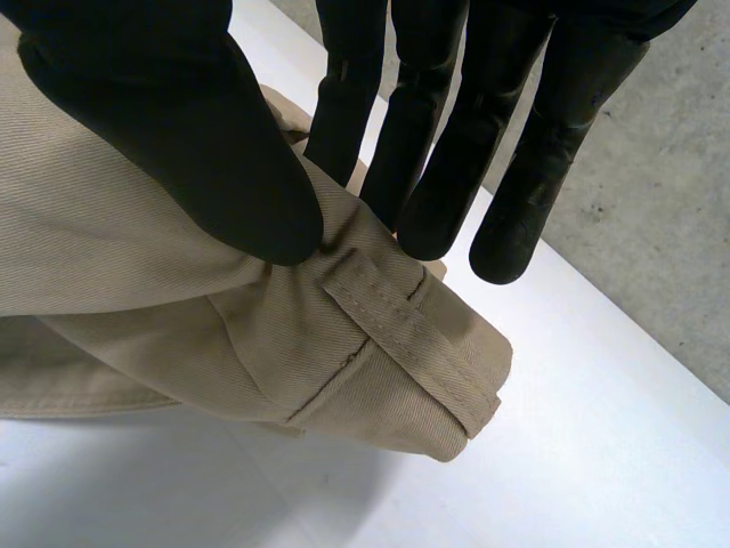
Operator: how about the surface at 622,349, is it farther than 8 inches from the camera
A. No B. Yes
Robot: B
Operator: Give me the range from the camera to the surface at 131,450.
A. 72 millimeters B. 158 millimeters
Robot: B
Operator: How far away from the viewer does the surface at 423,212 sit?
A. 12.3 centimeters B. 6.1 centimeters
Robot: A
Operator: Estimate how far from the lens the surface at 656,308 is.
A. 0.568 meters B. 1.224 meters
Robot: A
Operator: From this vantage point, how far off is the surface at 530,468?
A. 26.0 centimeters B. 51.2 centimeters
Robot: A
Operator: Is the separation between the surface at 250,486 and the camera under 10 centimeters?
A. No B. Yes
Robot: A
